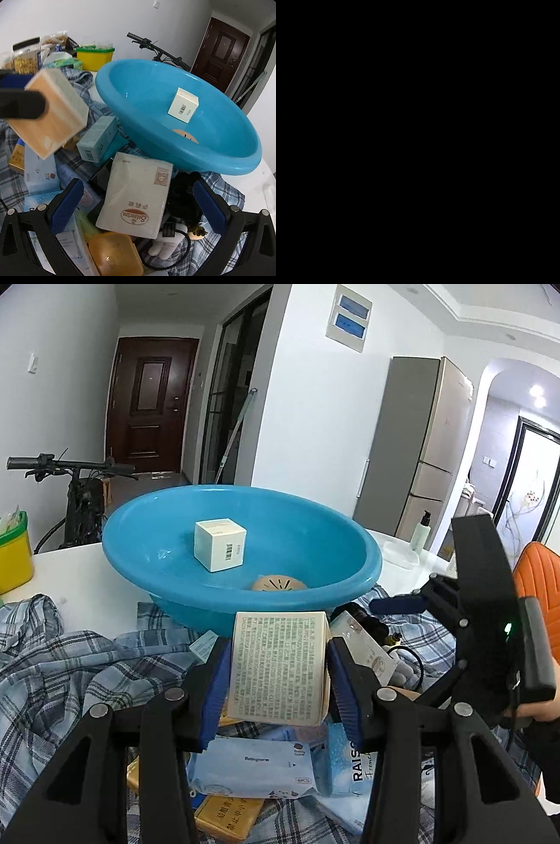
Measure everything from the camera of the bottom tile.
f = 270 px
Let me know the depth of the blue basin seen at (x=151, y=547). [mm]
Its depth is about 347 mm.
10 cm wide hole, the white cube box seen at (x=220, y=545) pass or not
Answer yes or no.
Yes
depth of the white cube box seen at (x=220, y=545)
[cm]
It's 36.5 cm away.
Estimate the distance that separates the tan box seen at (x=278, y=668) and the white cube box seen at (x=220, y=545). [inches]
It's about 11.1 in.
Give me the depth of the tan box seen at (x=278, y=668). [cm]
The depth is 10.7 cm.
